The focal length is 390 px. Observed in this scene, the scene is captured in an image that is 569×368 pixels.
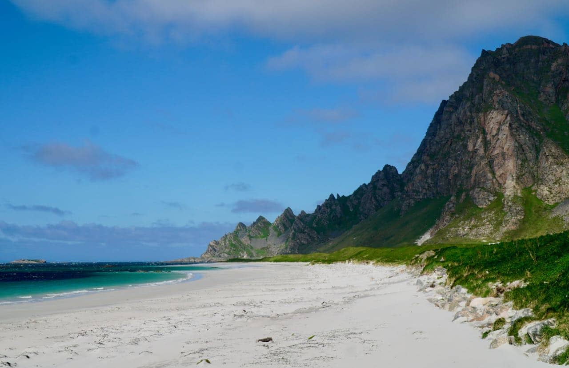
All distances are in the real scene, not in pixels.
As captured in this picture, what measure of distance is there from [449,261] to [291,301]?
1824 centimetres

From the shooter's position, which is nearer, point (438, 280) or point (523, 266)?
point (523, 266)

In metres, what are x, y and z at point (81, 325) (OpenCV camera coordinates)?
(-11.94, 8.29, 23.05)

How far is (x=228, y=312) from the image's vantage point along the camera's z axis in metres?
25.1

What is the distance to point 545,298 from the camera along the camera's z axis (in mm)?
13266

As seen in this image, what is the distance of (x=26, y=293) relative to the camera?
50.1 metres

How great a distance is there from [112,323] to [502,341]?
20236mm

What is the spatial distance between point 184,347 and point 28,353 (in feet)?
20.9

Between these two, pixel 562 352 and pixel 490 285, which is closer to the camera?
pixel 562 352

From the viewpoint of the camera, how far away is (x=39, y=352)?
53.2ft

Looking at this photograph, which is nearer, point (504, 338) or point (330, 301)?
point (504, 338)

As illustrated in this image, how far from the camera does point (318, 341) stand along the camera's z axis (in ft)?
49.3

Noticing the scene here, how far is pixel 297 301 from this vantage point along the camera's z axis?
96.9 feet

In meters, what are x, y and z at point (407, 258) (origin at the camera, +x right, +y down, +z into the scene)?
(23.70, 14.26, 75.25)

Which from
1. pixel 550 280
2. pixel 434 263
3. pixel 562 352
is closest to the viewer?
pixel 562 352

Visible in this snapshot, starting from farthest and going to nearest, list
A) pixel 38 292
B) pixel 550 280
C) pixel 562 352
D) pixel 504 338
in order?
pixel 38 292 → pixel 550 280 → pixel 504 338 → pixel 562 352

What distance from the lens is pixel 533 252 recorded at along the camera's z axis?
70.2 ft

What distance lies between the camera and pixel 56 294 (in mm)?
47625

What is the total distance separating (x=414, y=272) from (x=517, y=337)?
36.1m

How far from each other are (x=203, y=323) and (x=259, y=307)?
584 centimetres

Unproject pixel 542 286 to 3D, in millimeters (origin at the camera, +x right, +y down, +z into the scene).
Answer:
(9679, 3842, 14719)

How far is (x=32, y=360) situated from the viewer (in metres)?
15.2

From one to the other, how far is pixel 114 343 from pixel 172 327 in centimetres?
368
